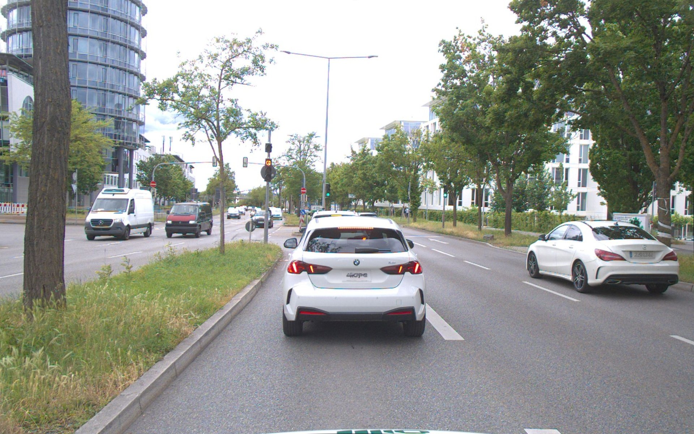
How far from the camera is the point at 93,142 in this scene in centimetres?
5277

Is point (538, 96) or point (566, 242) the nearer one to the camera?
point (566, 242)

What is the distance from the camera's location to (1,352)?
4.59 m

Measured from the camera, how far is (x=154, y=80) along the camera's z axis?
16.2 meters

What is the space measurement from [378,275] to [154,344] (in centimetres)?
258

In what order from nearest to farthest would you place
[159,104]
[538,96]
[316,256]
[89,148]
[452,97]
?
[316,256]
[159,104]
[538,96]
[452,97]
[89,148]

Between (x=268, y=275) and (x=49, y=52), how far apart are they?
7982mm

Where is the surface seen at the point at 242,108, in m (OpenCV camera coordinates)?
(-3.04, -2.75, 16.10)

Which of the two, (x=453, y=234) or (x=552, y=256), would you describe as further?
(x=453, y=234)

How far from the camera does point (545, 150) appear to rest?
105 feet

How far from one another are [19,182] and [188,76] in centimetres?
6147

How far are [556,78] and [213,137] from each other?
11.7m

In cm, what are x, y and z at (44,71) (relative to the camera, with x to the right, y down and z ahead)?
(-340, -150, 645)

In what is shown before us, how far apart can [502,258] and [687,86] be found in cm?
849

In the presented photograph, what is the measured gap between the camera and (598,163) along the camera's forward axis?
3332 cm

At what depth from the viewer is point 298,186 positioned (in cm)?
6485

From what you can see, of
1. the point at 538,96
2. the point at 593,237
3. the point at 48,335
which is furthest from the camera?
the point at 538,96

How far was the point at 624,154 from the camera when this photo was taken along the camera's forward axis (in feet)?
108

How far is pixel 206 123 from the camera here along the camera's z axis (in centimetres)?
1589

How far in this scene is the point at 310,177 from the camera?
216 ft

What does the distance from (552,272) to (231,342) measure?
907 centimetres

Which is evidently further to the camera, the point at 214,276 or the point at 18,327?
the point at 214,276

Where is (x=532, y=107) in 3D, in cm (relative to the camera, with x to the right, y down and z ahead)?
(590, -330, 1910)
